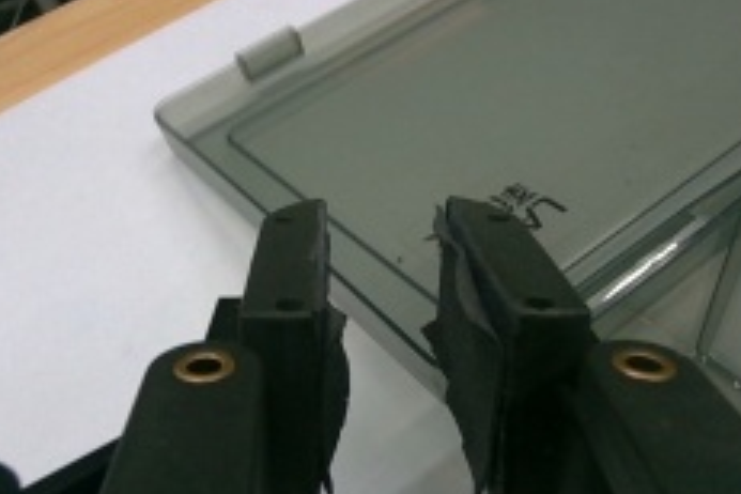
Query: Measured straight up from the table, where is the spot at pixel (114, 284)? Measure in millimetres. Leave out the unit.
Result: 0
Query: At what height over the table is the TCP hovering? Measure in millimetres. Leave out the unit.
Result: 30
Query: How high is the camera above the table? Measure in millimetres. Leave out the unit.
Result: 122
